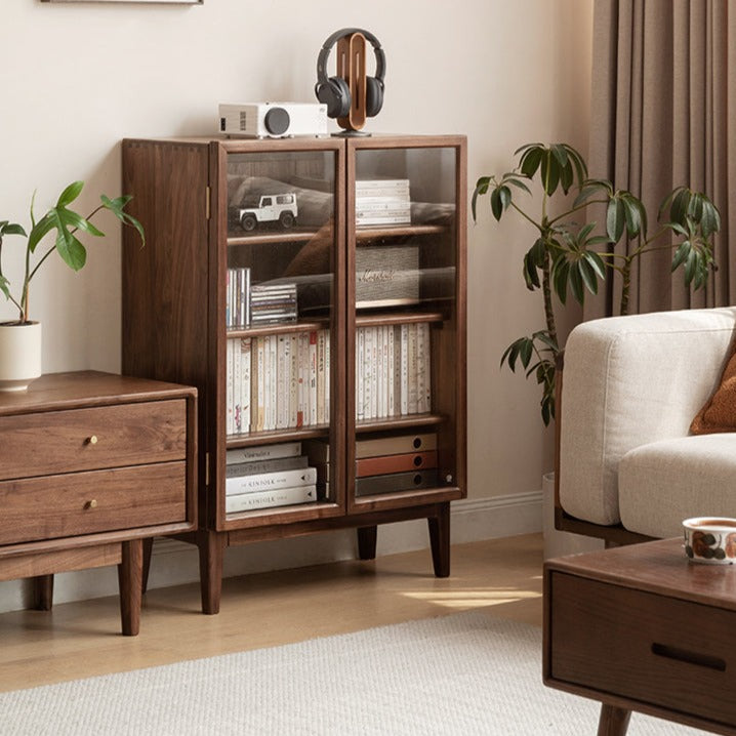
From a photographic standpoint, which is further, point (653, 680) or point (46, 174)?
point (46, 174)

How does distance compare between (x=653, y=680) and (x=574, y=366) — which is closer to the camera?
(x=653, y=680)

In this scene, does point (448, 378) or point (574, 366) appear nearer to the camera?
point (574, 366)

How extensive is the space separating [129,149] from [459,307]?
3.19ft

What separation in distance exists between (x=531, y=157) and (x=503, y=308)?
668 millimetres

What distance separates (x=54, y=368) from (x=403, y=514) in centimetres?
101

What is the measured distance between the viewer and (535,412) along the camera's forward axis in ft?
22.6

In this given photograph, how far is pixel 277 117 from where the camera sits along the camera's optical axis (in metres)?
5.37

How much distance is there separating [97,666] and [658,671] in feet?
6.32

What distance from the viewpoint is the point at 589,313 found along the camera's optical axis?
6.84 m

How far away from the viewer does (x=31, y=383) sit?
5179 mm

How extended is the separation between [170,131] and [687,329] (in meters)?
1.43

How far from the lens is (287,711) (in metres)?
4.34

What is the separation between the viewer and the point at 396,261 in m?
5.77

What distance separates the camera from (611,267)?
6486 millimetres

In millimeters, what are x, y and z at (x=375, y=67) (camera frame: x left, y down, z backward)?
(-21, -828, -6210)

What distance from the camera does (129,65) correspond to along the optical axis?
5.55 metres

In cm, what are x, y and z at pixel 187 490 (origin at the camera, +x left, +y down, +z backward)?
(42, 28, -519)

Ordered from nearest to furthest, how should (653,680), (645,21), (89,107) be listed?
(653,680), (89,107), (645,21)

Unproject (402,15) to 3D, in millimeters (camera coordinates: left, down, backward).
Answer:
(-96, -979, -6274)

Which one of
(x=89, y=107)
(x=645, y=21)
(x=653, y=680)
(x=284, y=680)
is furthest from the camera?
(x=645, y=21)

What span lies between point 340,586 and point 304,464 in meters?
0.41

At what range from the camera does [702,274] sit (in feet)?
19.2
